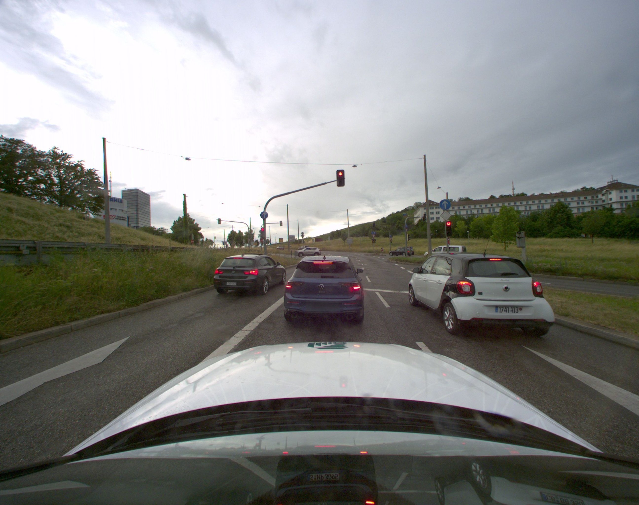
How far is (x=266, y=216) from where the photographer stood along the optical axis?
59.7 ft

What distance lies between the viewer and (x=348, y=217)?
223 feet

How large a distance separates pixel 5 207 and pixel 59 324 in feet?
104

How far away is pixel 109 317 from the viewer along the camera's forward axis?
212 inches

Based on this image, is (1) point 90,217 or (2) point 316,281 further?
(1) point 90,217

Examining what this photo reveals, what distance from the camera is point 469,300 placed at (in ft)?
14.0

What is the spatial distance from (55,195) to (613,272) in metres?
65.3

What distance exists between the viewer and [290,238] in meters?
58.9

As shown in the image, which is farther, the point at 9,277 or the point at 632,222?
the point at 632,222

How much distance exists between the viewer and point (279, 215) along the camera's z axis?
1833 cm

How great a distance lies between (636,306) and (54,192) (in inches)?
2284

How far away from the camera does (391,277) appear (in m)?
14.3

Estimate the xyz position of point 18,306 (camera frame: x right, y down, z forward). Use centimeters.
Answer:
(-554, 99, 434)

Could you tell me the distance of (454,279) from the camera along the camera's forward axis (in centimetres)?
448

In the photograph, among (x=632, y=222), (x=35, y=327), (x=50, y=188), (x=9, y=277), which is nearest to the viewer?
(x=35, y=327)

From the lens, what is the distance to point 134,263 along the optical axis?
24.9 ft

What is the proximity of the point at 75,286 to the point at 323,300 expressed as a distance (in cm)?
587

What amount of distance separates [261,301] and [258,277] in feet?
3.76

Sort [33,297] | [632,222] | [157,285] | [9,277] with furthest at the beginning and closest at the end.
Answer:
[632,222], [157,285], [9,277], [33,297]

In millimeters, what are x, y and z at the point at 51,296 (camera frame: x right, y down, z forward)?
(-5668, 935, 4968)

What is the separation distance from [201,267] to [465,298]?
399 inches

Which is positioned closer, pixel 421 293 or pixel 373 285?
pixel 421 293

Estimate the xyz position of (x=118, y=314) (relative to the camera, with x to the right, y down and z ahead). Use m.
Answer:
(-4.82, 1.46, 5.61)
